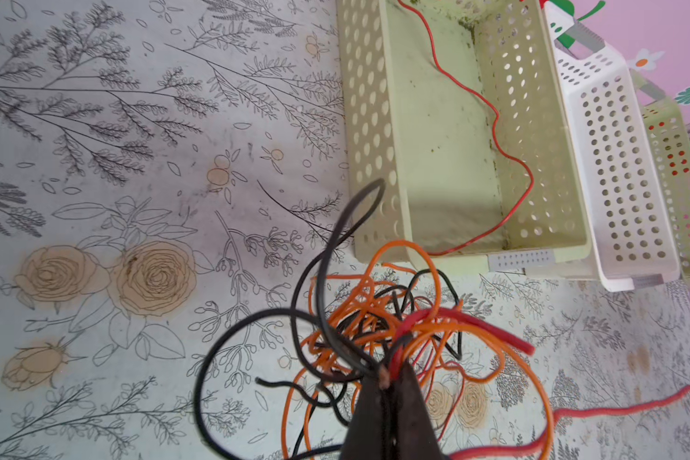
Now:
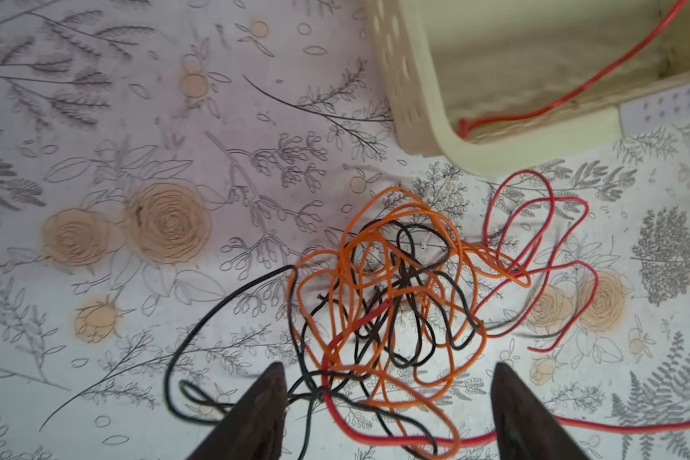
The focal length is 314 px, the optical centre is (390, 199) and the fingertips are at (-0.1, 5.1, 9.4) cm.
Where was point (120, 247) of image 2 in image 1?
[99, 290]
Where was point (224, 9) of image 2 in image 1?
[257, 135]
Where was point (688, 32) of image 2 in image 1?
[515, 228]
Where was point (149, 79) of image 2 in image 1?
[185, 163]
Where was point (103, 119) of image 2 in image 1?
[133, 180]
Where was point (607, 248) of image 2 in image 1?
[476, 359]
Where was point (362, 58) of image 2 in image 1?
[339, 191]
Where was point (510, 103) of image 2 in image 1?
[425, 244]
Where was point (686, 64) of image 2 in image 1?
[514, 245]
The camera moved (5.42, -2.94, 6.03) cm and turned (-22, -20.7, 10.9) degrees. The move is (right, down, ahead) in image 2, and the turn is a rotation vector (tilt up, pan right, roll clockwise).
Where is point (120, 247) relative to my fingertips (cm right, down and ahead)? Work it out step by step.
Match in image 1: (99, 290)
Lens distortion: small
Corrected for the turn = (99, 290) rotated by (22, 20.7, -10.9) degrees = (277, 192)
Disparity in x = 277 - 120 = 157 px
Pixels from centre = 277 - 390 = -113 px
Depth = (focal length * move right - pixels from centre * move ahead) / disparity = (314 * 5.42 - (-113) * 6.03) / 157 = (1701.88 - (-681.39)) / 157 = 2383.27 / 157 = 15.2 cm
Right of the camera ≈ -13.1 cm
Down from the camera ≈ 2.1 cm
Offset = (right, down, depth) - fingertips = (-13.1, 2.1, 15.2) - (-0.1, 5.1, 9.4) = (-13.0, -3.0, 5.8) cm
Would the fingertips close on that exact spot? no
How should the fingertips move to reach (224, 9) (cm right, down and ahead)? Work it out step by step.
Match in image 1: (257, 135)
Lens distortion: small
Corrected for the turn = (257, 135) rotated by (22, 20.7, -10.9) degrees = (346, 23)
Disparity in x = 346 - 224 = 122 px
Pixels from centre = 346 - 390 = -44 px
Depth = (focal length * move right - pixels from centre * move ahead) / disparity = (314 * 5.42 - (-44) * 6.03) / 122 = (1701.88 - (-265.32)) / 122 = 1967.2 / 122 = 16.1 cm
Right of the camera ≈ -8.5 cm
Down from the camera ≈ -9.2 cm
Offset = (right, down, depth) - fingertips = (-8.5, -9.2, 16.1) - (-0.1, 5.1, 9.4) = (-8.4, -14.3, 6.7) cm
Would the fingertips close on that exact spot? no
